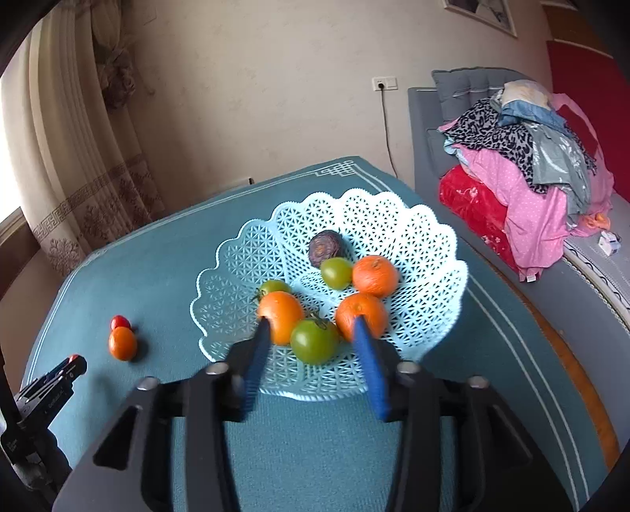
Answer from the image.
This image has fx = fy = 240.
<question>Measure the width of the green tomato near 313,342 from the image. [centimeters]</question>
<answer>3.4 cm.</answer>
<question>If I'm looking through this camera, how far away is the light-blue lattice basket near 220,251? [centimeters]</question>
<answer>22.5 cm.</answer>
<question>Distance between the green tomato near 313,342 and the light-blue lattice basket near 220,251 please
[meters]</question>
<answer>0.131 m.</answer>
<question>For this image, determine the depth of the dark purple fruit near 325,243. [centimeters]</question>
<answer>23.6 cm.</answer>
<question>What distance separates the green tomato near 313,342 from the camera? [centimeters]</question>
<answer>15.3 cm.</answer>
